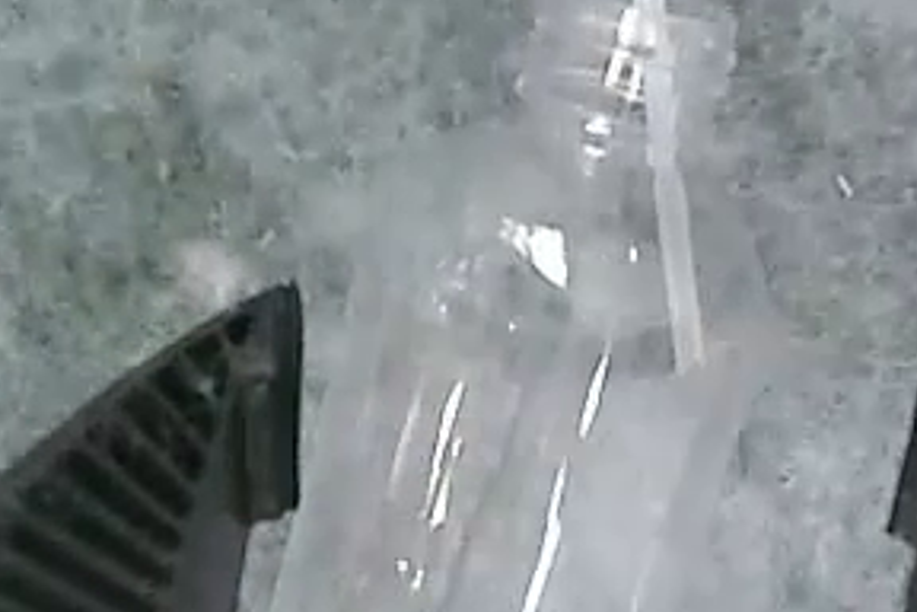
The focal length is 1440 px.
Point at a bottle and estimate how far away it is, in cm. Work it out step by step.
Position in the image: (520, 444)
Edge pixels: (321, 404), (706, 507)
Span in pixels = sqrt((706 - 321)**2 + (507 - 404)**2) = 399 px
Physical span ~ 5.0 cm
Distance = focal length * physical span / span in pixels = 1440 * 5.0 / 399 = 18.0 cm
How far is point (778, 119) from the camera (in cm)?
16.7
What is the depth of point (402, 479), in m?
0.180
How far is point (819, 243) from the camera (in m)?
0.172
